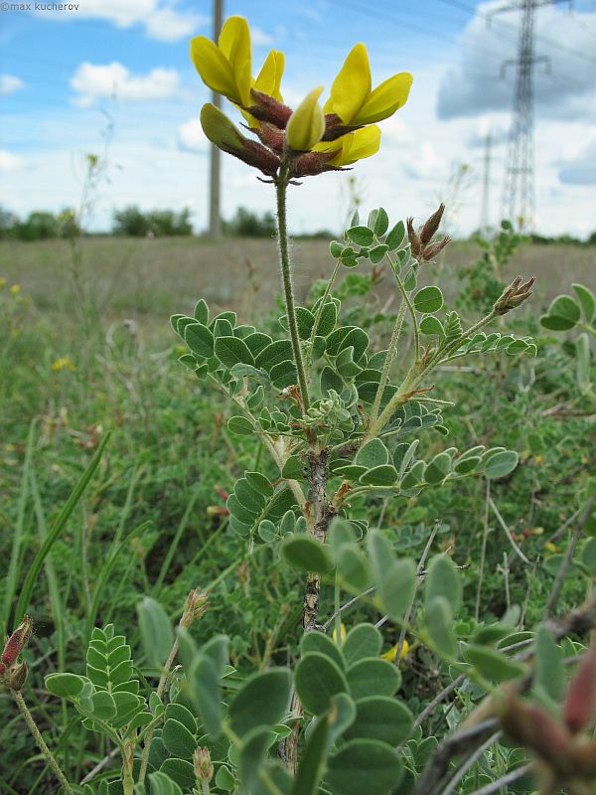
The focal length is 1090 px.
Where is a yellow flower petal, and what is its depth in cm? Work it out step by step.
Position in the image: (237, 54)
Endpoints: (231, 17), (246, 103)
Size in the image = √((246 − 231)² + (103 − 17)²) = 87 px
True size ≈ 2.3 cm
Depth = focal length × true size ÷ size in the image = 1090 × 2.3 ÷ 87 = 28.8 cm
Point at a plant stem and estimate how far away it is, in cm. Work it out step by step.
Position in the image: (287, 278)
Endpoints: (281, 165), (305, 411)
Size in the image = √((305 − 281)² + (411 − 165)²) = 247 px
True size ≈ 6.5 cm
Depth = focal length × true size ÷ size in the image = 1090 × 6.5 ÷ 247 = 28.7 cm
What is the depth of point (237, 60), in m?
0.289
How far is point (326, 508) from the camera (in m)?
0.316
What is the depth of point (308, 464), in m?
0.327
